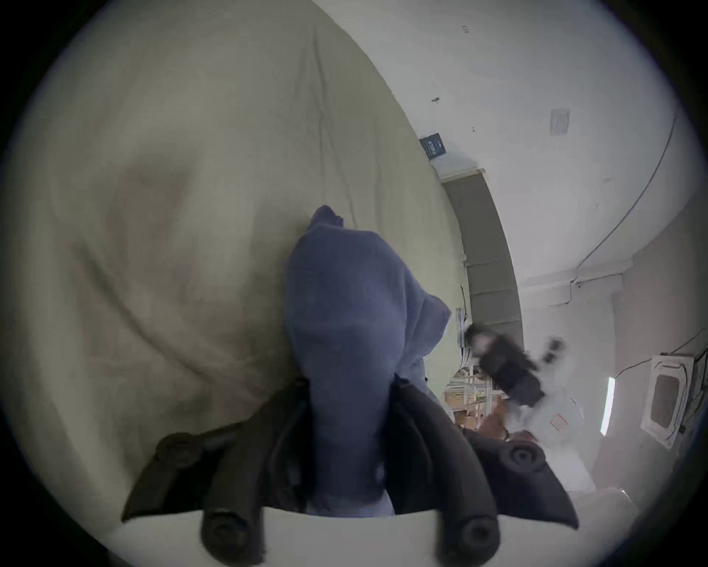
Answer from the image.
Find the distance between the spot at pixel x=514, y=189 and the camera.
~1.256 m
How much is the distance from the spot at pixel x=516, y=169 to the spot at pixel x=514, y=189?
~0.245 m
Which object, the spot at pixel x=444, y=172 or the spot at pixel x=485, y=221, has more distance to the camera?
The spot at pixel x=444, y=172
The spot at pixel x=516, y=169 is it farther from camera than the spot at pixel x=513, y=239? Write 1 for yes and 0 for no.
0
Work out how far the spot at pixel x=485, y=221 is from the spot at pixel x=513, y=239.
~1.352 m
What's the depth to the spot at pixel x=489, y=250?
~0.976 m
